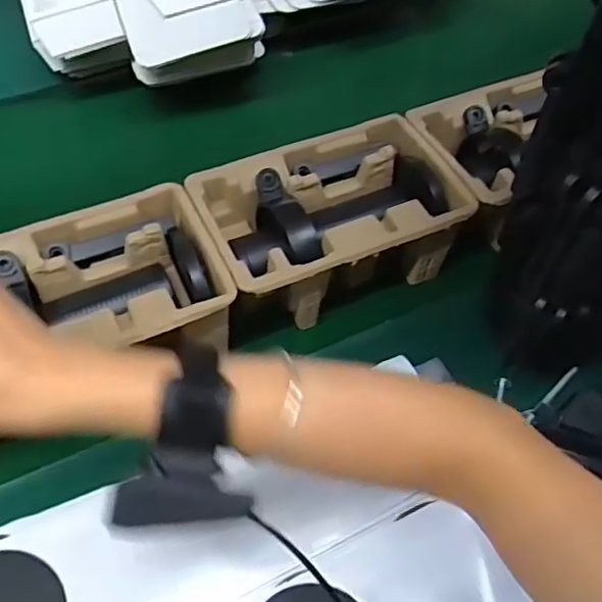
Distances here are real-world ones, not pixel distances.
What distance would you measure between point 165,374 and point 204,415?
0.027 m

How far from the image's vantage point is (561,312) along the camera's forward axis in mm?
438

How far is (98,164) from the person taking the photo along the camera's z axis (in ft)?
2.996

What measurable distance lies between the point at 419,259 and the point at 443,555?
259 millimetres

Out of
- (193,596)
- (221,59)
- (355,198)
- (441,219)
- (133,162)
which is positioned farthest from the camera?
(133,162)

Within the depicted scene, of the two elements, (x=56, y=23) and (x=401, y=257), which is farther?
(x=56, y=23)

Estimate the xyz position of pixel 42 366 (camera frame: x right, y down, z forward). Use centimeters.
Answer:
(-11.8, 3.0, 27.0)

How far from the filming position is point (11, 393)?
0.266 metres

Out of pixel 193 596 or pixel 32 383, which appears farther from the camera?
pixel 193 596

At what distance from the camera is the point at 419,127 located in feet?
1.862

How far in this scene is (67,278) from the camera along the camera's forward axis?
48.6 centimetres

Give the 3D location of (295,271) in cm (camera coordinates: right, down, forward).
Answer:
(-0.4, -2.3, 47.1)

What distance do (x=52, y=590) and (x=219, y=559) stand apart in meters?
0.111

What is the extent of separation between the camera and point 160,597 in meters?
0.399

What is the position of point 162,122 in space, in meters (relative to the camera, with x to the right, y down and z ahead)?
(-0.194, -0.250, 0.834)

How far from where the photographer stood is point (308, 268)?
1.548 feet

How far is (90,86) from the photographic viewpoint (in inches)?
30.84

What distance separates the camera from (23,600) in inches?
15.44

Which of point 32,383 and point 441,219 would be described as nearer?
point 32,383

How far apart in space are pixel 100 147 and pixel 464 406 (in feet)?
2.481

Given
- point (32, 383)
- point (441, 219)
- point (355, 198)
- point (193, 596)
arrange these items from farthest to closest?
1. point (355, 198)
2. point (441, 219)
3. point (193, 596)
4. point (32, 383)

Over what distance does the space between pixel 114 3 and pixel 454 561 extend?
0.738 metres

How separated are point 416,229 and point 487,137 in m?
0.175
